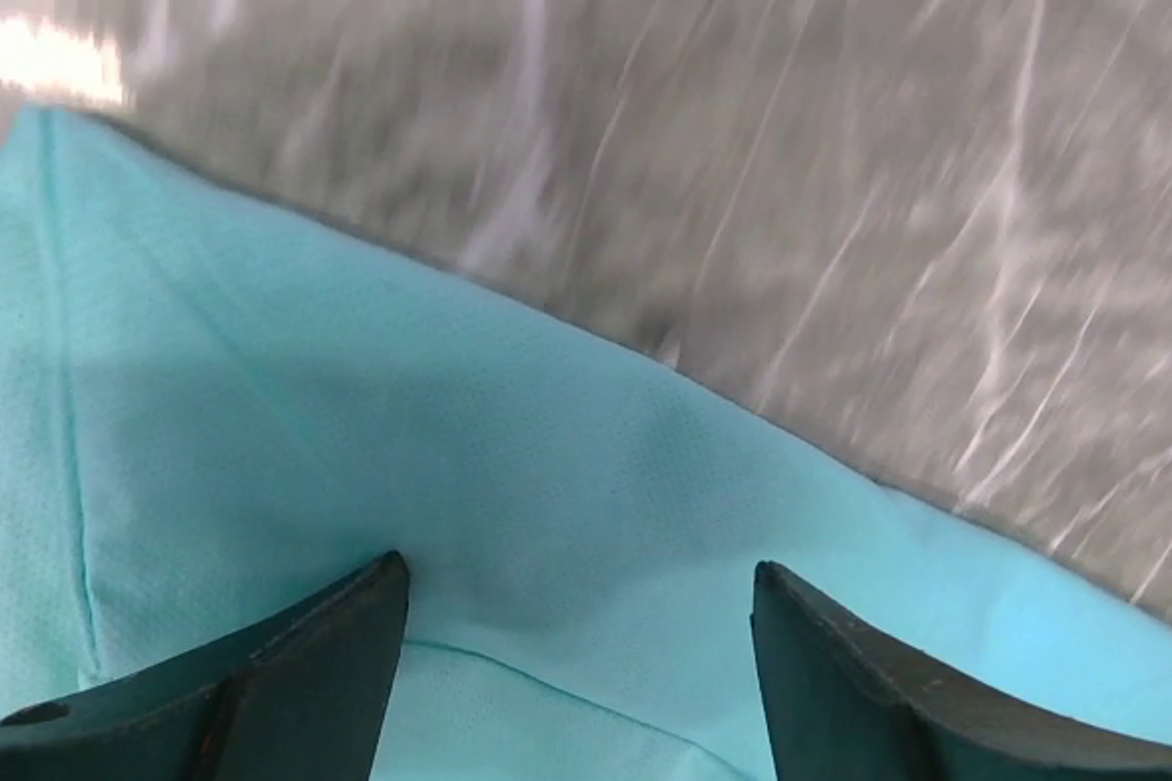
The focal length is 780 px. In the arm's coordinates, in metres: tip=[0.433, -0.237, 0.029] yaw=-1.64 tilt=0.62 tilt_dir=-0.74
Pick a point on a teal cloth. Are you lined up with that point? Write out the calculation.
Teal cloth: at (234, 399)
Spot straight below the gripper: (553, 549)
Gap right in the image ≈ -0.054 m
Gap up in the image ≈ 0.037 m
Image right, in the arm's axes = (cos(yaw), sin(yaw)) = (cos(-1.64), sin(-1.64)) = (-0.069, -0.998)
Image up, in the arm's axes = (-sin(yaw), cos(yaw)) = (0.998, -0.069)
Move = gap right × image right + gap up × image up = -0.054 × (-0.069, -0.998) + 0.037 × (0.998, -0.069) = (0.041, 0.051) m
Target = tip + move = (0.433, -0.237) + (0.041, 0.051) = (0.474, -0.186) m
Length of the move = √(0.041² + 0.051²) = 0.065 m
Lined up (within 0.02 m)? 0.065 ≥ 0.02, so no
